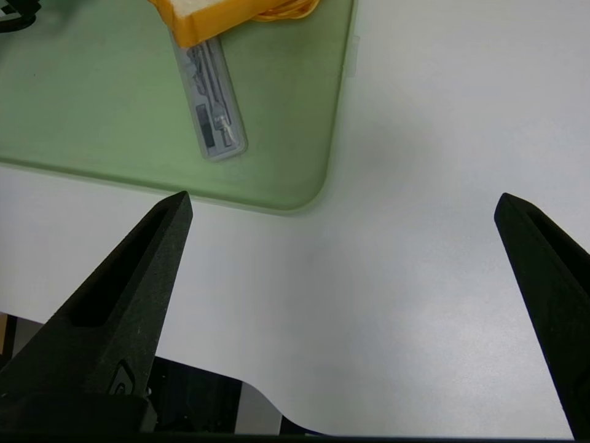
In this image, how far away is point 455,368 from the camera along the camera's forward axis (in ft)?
0.93

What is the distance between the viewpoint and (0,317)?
0.53 metres

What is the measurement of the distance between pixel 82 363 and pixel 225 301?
0.879 feet

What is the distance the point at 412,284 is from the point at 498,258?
6.2cm

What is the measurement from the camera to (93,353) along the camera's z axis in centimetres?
6.9

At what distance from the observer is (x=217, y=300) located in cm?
33.2

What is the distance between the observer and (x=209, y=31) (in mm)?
241

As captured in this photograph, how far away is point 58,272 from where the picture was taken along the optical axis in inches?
14.70

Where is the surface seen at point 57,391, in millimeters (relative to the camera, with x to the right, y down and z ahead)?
(-37, 26, 62)

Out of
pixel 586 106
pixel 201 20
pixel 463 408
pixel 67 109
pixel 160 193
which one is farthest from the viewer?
pixel 67 109

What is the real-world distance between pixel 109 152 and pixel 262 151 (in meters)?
0.14

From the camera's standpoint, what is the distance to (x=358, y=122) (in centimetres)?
29.9

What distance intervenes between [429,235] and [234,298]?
162 mm

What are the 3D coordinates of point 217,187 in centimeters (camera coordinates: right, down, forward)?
(-6.3, -2.7, 32.9)

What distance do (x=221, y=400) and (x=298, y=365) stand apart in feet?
0.49

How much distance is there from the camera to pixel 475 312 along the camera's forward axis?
0.920 ft

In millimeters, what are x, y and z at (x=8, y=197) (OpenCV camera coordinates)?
(-272, -23, 385)

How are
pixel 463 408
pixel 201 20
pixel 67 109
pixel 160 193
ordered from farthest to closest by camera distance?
pixel 67 109, pixel 160 193, pixel 463 408, pixel 201 20

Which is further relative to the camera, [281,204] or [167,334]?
[167,334]

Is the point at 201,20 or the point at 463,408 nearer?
the point at 201,20

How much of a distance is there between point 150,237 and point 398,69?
250 mm

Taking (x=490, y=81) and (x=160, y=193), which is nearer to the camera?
(x=490, y=81)

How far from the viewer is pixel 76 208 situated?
14.39 inches
